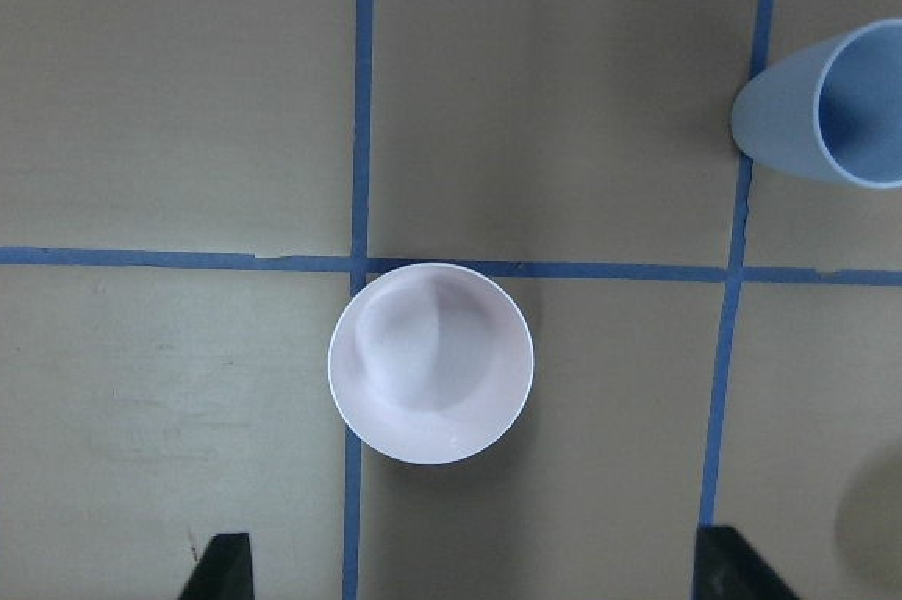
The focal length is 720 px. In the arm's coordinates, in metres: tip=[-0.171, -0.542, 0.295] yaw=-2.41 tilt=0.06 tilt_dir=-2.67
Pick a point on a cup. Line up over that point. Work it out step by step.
Cup: pixel (851, 119)
Spot straight below the gripper: (407, 316)
Gap right in the picture: about 0.256 m
Gap up in the picture: about 0.114 m
Picture right, in the arm's axes = (cos(yaw), sin(yaw)) = (cos(-2.41), sin(-2.41)) = (-0.744, -0.668)
Picture up, in the arm's axes = (-sin(yaw), cos(yaw)) = (0.668, -0.744)
Move = gap right * picture right + gap up * picture up = 0.256 * (-0.744, -0.668) + 0.114 * (0.668, -0.744) = (-0.114, -0.256) m
Target = tip + move = (-0.171, -0.542) + (-0.114, -0.256) = (-0.285, -0.798) m
Distance to move = sqrt((-0.114)^2 + (-0.256)^2) = 0.280 m
Lined up already (within 0.02 m)? 0.280 >= 0.02, so no
